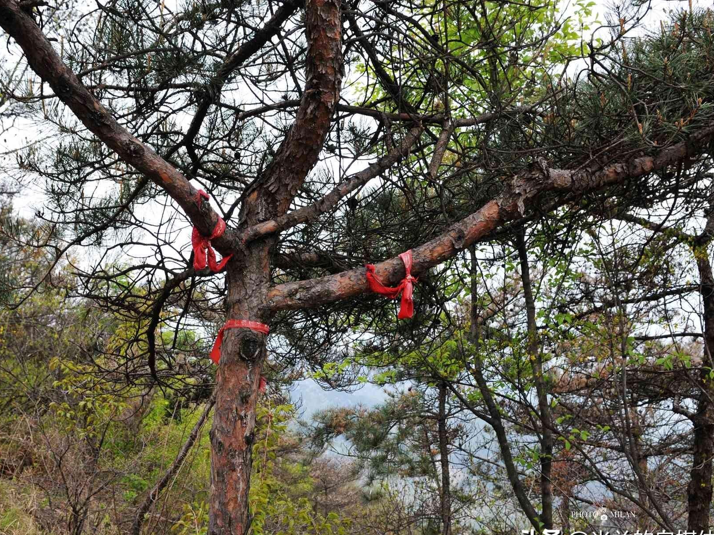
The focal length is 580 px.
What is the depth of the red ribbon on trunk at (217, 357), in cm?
243.4
